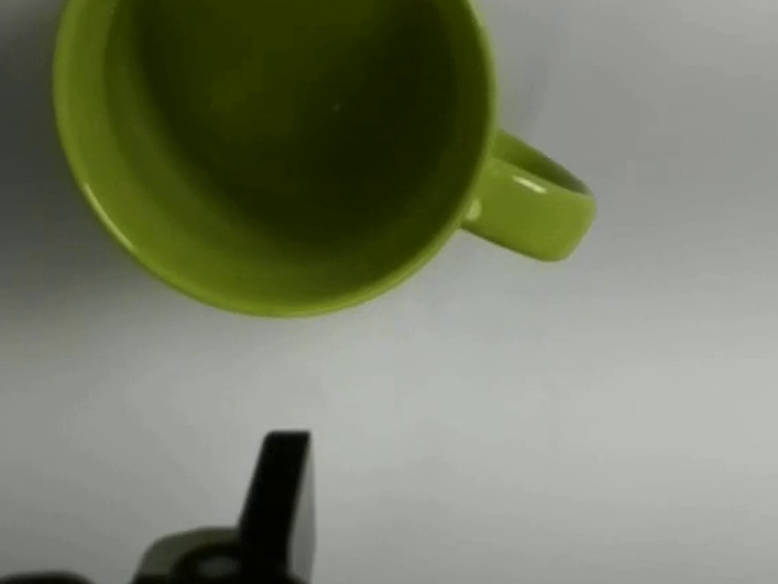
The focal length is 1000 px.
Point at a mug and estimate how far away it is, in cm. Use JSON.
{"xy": [286, 82], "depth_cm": 28.0}
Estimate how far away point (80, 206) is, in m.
0.295
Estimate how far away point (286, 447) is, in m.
0.150
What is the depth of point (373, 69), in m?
0.277
